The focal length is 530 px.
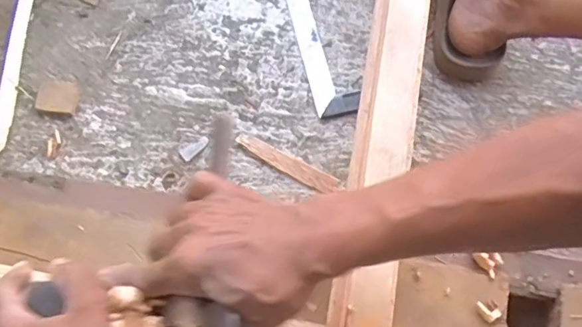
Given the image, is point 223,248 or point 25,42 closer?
point 223,248

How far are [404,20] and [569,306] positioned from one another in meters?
0.32

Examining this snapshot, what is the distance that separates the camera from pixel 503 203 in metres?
0.29

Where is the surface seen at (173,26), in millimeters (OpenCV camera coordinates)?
(-155, -180, 702)

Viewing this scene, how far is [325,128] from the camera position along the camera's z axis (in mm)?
647

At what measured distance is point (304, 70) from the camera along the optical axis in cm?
67.5

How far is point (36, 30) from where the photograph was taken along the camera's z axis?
702 millimetres

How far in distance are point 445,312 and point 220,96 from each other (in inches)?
14.11

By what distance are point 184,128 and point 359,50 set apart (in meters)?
0.24

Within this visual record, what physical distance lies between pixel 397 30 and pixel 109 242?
0.36 metres

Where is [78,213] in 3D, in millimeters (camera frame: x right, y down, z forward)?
(-224, 52, 563)

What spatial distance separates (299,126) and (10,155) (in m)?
0.35

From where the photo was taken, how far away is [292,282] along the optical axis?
33.4cm

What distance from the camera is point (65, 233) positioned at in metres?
0.56

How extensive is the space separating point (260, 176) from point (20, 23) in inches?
15.19

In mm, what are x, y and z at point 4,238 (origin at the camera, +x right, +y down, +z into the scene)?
(-299, 79, 556)

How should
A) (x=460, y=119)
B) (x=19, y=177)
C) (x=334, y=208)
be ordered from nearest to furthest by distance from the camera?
(x=334, y=208) → (x=19, y=177) → (x=460, y=119)

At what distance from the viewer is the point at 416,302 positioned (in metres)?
0.53

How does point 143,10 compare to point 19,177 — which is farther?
point 143,10

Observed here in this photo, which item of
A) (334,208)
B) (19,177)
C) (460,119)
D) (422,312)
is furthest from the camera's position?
(460,119)

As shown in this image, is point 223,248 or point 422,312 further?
point 422,312

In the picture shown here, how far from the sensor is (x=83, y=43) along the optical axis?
2.280 feet

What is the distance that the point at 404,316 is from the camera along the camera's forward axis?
52.1cm
